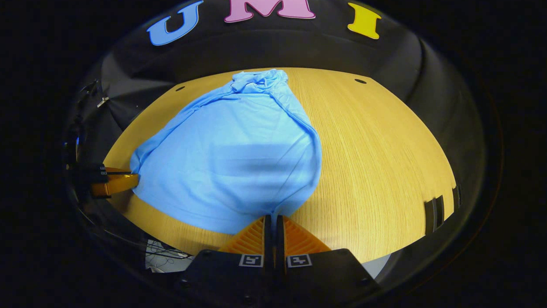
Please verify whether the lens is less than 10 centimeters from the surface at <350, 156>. No
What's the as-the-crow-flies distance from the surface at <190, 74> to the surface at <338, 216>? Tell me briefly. Roughly 88.1 centimeters in a straight line.
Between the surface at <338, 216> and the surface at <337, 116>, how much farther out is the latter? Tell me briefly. Around 12.3 centimeters deeper.
